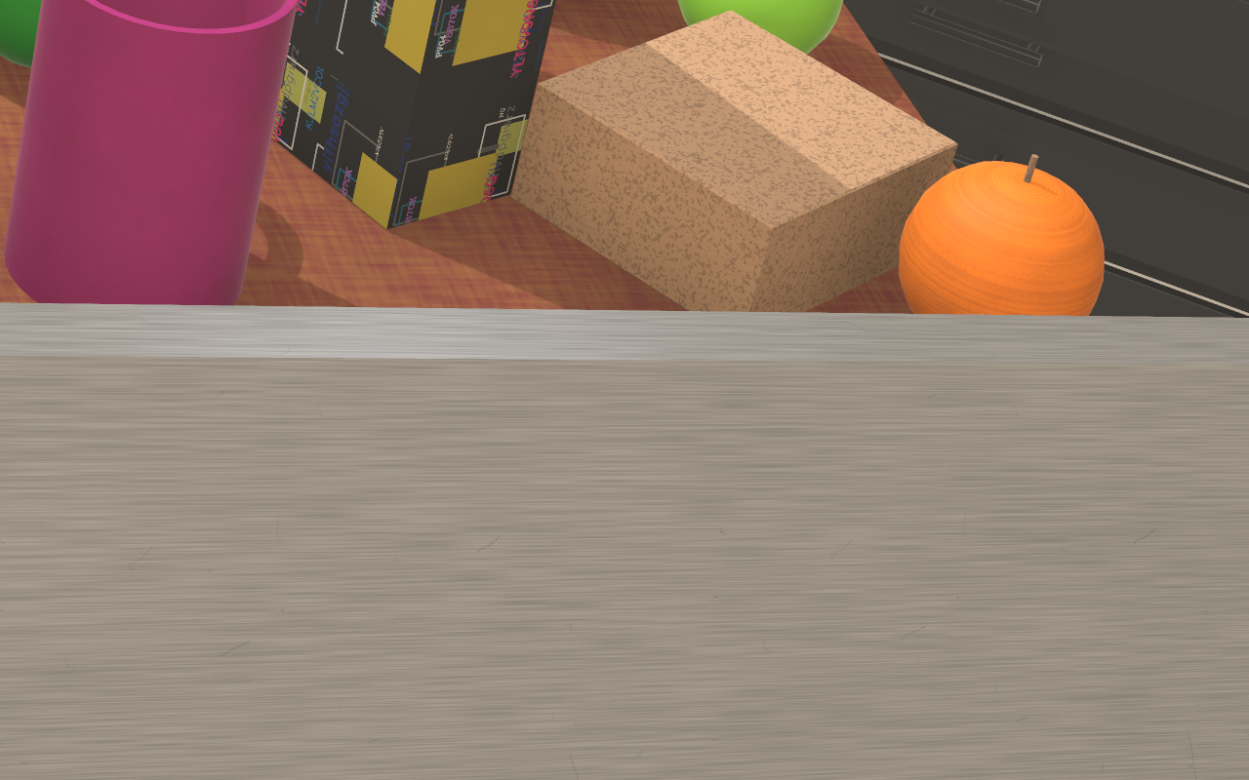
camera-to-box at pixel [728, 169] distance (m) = 1.29
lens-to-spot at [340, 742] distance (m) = 0.88
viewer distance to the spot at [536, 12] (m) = 1.30
